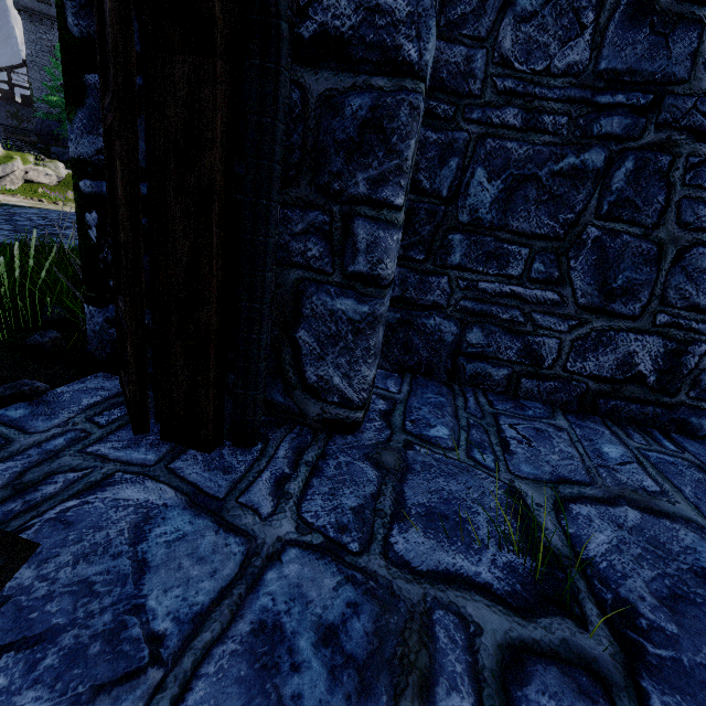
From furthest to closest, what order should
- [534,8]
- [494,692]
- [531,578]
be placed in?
[534,8] → [531,578] → [494,692]

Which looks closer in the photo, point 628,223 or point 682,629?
point 682,629

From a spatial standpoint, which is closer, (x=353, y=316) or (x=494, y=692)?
(x=494, y=692)

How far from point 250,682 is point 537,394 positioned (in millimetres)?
3560

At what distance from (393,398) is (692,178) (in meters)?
3.15

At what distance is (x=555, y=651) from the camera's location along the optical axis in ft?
4.59

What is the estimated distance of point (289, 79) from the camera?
2.00 m

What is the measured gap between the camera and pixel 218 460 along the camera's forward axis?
215 cm

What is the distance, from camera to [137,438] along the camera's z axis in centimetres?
223

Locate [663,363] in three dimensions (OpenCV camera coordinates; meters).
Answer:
(3.01, 0.10, 3.42)

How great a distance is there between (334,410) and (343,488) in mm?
611

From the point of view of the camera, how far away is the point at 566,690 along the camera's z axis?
1.28m

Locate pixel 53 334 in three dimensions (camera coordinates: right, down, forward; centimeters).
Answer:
(-275, -17, 324)

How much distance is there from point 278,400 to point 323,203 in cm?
142

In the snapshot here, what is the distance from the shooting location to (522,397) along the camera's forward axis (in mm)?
3832

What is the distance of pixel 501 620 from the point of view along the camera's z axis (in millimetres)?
1482

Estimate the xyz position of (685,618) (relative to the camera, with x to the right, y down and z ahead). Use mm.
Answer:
(1532, 1222, 1626)

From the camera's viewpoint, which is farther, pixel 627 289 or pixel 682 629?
pixel 627 289

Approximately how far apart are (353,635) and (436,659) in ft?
1.03

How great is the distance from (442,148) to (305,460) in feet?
9.99

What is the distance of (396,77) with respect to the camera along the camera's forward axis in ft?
6.24

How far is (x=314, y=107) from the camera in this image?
2023mm

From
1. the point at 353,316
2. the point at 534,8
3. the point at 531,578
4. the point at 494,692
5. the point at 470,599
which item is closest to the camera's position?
the point at 494,692
